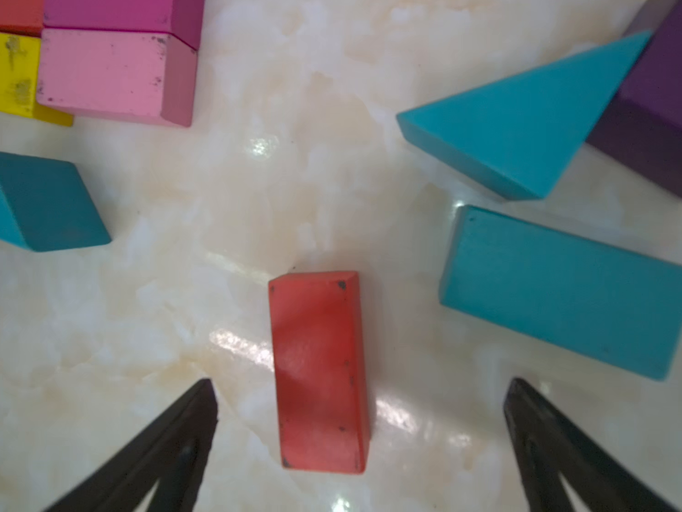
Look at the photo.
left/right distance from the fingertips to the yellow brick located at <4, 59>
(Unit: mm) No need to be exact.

149 millimetres to the left

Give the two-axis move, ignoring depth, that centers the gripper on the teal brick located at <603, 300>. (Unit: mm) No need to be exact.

67 millimetres to the right, 32 millimetres up

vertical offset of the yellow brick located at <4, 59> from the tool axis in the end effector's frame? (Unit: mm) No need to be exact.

88 millimetres up

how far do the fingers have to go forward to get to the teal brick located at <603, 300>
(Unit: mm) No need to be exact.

6 millimetres

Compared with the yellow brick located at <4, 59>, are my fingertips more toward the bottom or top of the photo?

bottom

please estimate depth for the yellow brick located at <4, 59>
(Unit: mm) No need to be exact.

127 millimetres

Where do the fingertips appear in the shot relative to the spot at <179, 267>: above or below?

below

